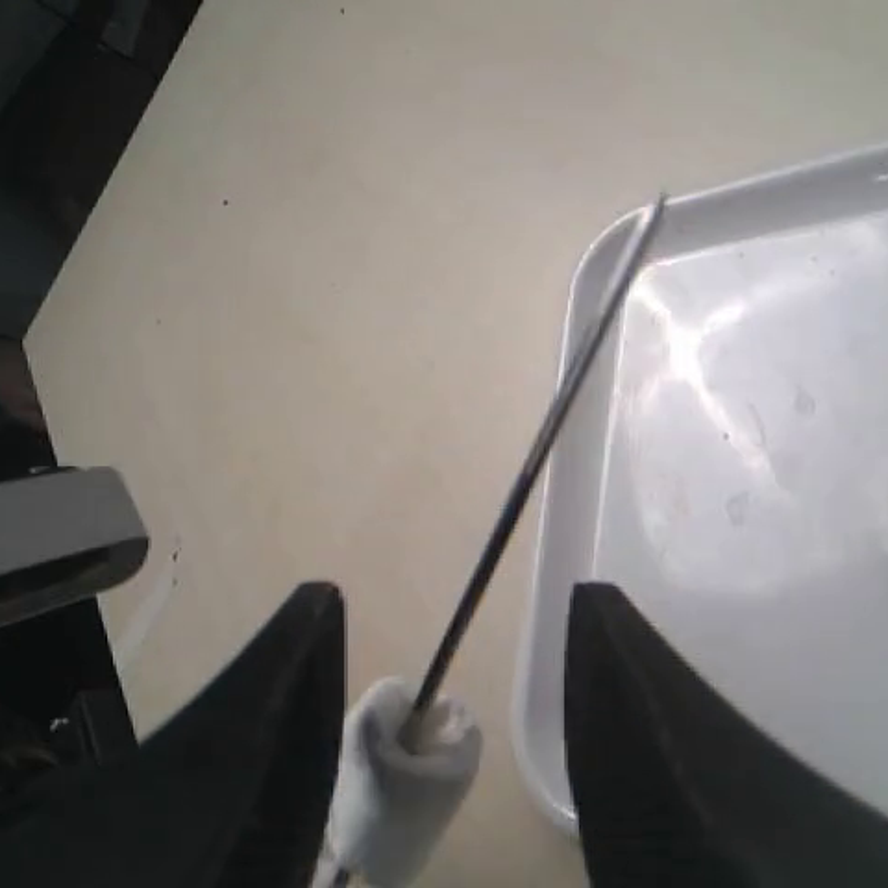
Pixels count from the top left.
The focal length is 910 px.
> How far away from the viewer does the tray located at [831, 315] sit?
a. 12.7cm
b. 25.4cm
b. 25.4cm
> Is the tray located at [831, 315] leftward or rightward of the gripper?
a. right
b. left
a. right
> If I want the jaws centered on the tray located at [831, 315] vertically in the wrist view, how far up or down do I go?
up by 0.7cm
